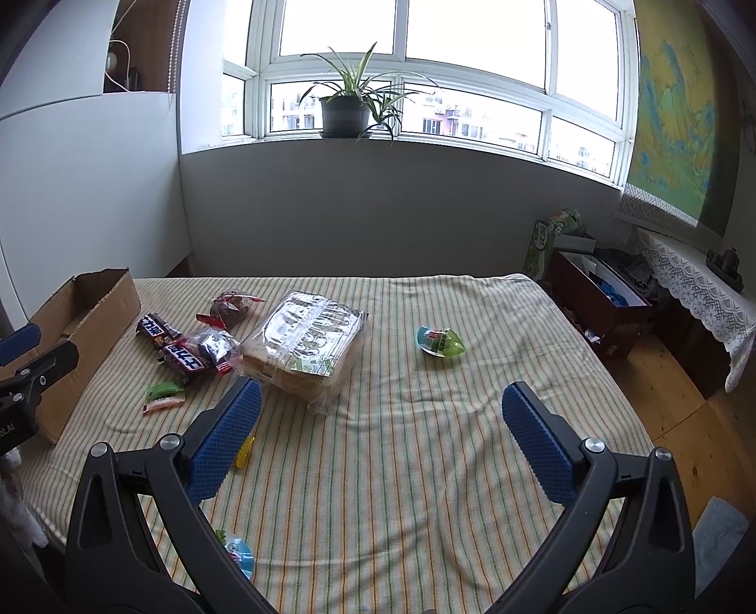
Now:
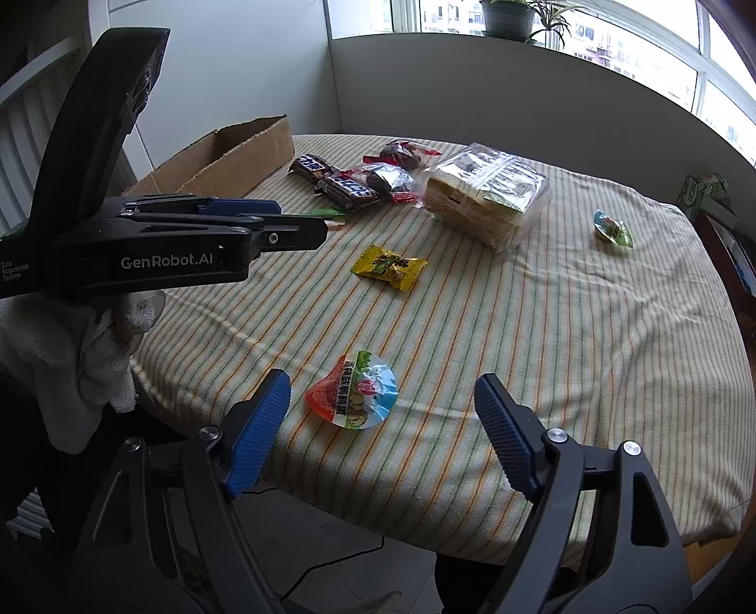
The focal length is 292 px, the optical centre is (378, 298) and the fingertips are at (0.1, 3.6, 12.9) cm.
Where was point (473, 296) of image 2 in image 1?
[300, 460]
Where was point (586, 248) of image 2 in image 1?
[412, 372]
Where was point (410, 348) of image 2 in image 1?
[257, 517]
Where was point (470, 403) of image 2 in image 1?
[315, 553]
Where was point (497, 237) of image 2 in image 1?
[312, 401]
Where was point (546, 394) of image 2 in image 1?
[381, 532]
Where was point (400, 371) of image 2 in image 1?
[253, 538]
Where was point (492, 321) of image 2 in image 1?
[319, 481]
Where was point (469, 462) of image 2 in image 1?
[328, 596]
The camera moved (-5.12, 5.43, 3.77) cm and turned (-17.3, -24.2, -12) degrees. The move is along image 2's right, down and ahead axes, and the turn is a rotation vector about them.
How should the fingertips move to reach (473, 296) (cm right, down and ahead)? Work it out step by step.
In image 1: (300, 460)
Lens distortion: too large to triangulate
Estimated depth ≈ 18.7 cm
Right of the camera ≈ 6.3 cm
Down from the camera ≈ -0.1 cm
From the fingertips = (right, down, depth) - fingertips = (6.3, -0.1, 18.7) - (0.1, 3.6, 12.9) = (6.2, -3.7, 5.8) cm
Is that point where the fingertips would close? no
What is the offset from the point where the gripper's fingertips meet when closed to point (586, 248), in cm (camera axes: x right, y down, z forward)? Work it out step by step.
In image 1: (412, 372)
Lens distortion: too large to triangulate
Estimated depth ≈ 21.3 cm
Right of the camera ≈ 18.9 cm
Down from the camera ≈ -4.5 cm
From the fingertips = (right, down, depth) - fingertips = (18.9, -4.5, 21.3) - (0.1, 3.6, 12.9) = (18.8, -8.1, 8.4) cm
Is that point where the fingertips would close? no
